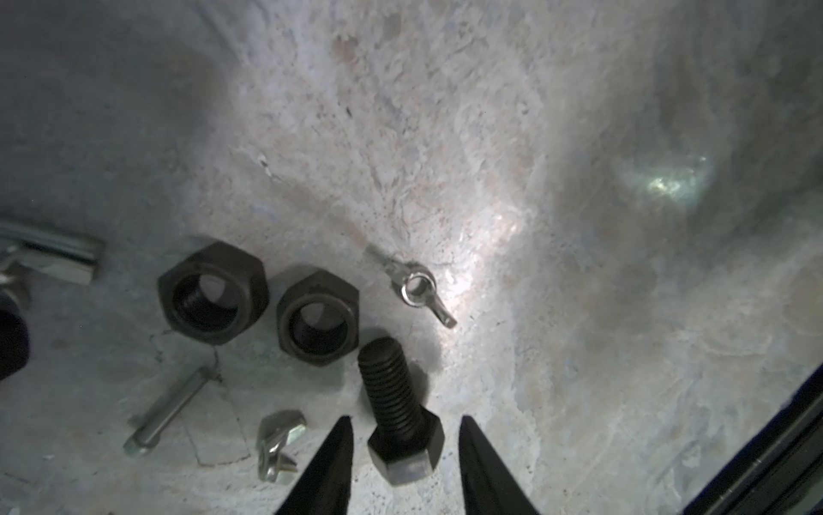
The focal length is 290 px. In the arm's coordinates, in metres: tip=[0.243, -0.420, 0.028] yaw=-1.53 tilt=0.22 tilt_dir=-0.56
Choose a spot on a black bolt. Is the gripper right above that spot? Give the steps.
Black bolt: at (399, 415)
Where the gripper would land: (407, 418)
Gap right in the picture ≈ -0.003 m
Gap up in the picture ≈ 0.001 m
Picture right, in the arm's axes = (cos(yaw), sin(yaw)) = (cos(-1.53), sin(-1.53)) = (0.041, -0.999)
Picture up, in the arm's axes = (-sin(yaw), cos(yaw)) = (0.999, 0.041)
Move = gap right · picture right + gap up · picture up = -0.003 · (0.041, -0.999) + 0.001 · (0.999, 0.041) = (0.001, 0.003) m
Target = tip + move = (0.243, -0.420) + (0.001, 0.003) = (0.244, -0.417) m
Length of the move = √(0.001² + 0.003²) = 0.003 m
Lined up (within 0.02 m)? 0.003 < 0.02, so yes
